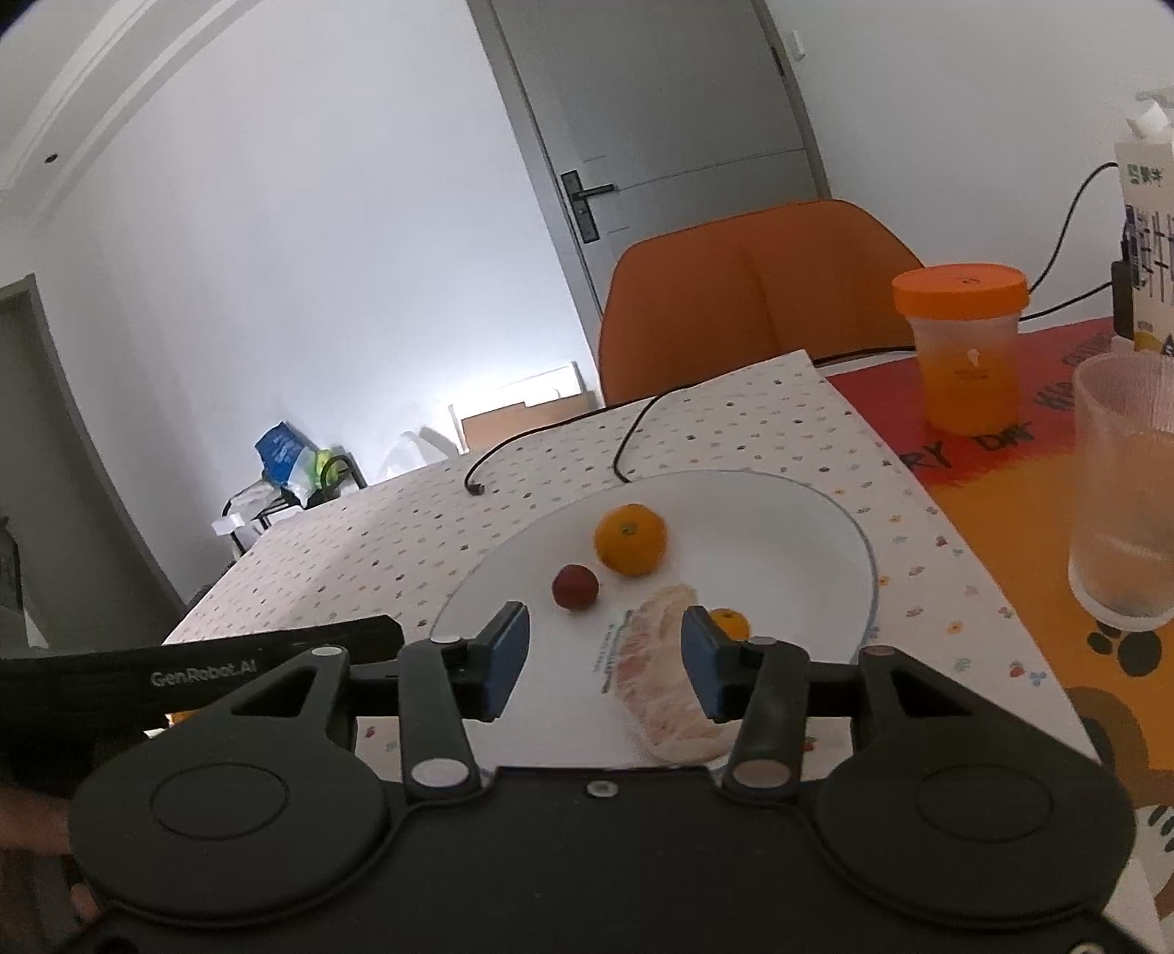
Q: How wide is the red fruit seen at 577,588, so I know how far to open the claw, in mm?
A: 24 mm
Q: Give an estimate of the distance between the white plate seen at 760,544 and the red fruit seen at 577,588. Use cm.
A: 9.6 cm
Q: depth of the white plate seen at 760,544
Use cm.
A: 26.7 cm
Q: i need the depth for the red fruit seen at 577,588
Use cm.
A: 28.0 cm
